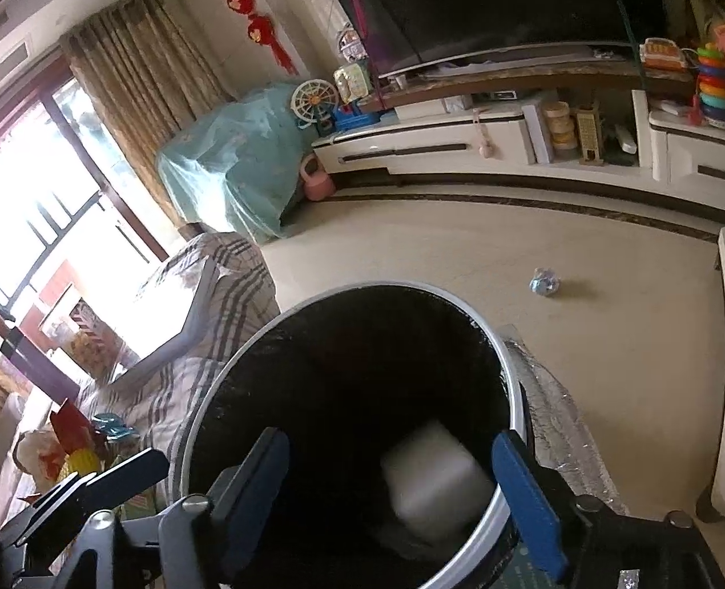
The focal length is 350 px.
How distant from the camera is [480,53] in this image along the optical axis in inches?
39.73

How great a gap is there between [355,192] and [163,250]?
1629mm

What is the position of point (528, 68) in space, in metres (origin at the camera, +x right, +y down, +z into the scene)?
(0.504, -0.751, 0.865)

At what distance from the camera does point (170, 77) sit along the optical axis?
6.417 feet

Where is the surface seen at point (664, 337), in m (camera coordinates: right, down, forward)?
(0.631, 0.066, 0.532)

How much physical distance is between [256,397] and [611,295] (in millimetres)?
796

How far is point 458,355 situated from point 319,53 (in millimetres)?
2083

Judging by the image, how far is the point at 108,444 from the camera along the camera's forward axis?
273 mm

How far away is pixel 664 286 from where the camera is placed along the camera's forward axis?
61.0 centimetres

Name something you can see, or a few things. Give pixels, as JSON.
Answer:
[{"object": "white foam block", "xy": [438, 486]}]

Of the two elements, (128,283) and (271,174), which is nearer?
(271,174)

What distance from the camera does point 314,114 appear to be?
1673mm

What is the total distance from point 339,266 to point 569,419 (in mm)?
1040

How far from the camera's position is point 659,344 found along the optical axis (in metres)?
0.53

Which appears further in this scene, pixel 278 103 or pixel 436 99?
pixel 278 103

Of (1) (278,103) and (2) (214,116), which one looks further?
(2) (214,116)

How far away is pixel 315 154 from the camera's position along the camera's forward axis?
5.911 ft

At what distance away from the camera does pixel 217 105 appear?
90.61 inches
